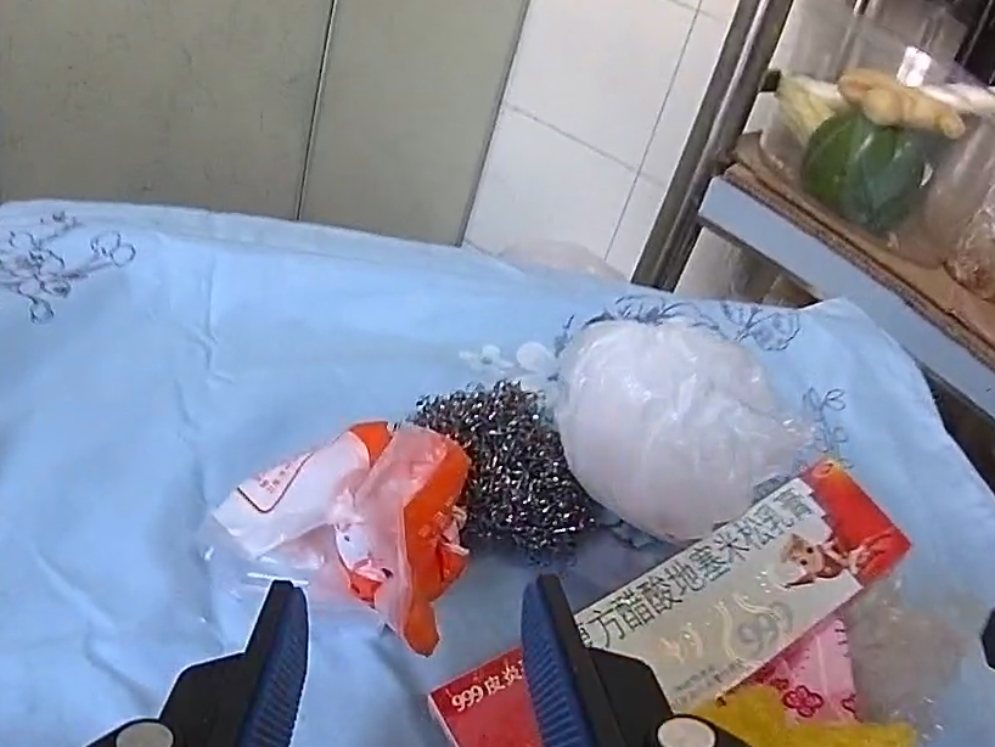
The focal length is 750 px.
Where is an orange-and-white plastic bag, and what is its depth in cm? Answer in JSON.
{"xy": [360, 517], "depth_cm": 17.5}
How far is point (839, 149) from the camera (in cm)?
46.1
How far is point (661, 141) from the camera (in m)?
0.949
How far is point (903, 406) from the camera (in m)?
0.358
